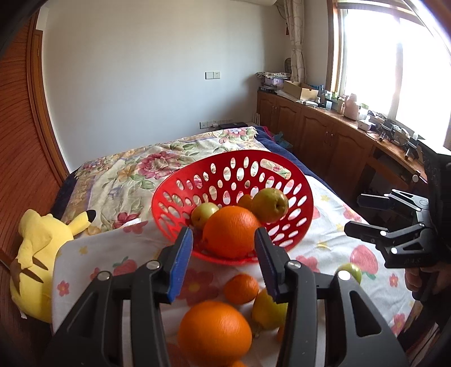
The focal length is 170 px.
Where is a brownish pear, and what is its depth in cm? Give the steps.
Location: (269, 201)
Endpoints: (258, 192), (280, 218)
Size in pixels = √((280 − 258)² + (218 − 192)²) = 34 px
Actual size ≈ 5.4 cm
Depth = focal length × actual size / size in pixels = 170 × 5.4 / 34 = 27.0 cm
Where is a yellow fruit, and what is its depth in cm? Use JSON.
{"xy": [266, 310], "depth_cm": 15.7}
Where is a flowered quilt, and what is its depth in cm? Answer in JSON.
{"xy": [135, 169], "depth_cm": 93.4}
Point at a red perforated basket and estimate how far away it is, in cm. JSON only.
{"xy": [298, 191], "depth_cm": 27.0}
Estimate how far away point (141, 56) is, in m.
1.20
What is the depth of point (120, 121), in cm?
153.3
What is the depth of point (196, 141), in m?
1.17
